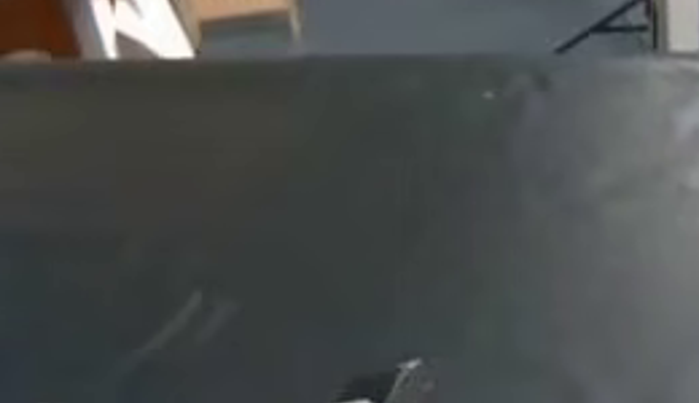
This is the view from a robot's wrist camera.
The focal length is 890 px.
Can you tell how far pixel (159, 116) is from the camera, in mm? 574 mm or so.
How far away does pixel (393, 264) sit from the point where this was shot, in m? Around 0.402 m.
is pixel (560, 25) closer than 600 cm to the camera yes
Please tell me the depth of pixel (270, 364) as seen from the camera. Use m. Depth: 0.364 m.
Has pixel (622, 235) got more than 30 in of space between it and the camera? no
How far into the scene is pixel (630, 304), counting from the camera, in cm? Depth: 34.5 cm.
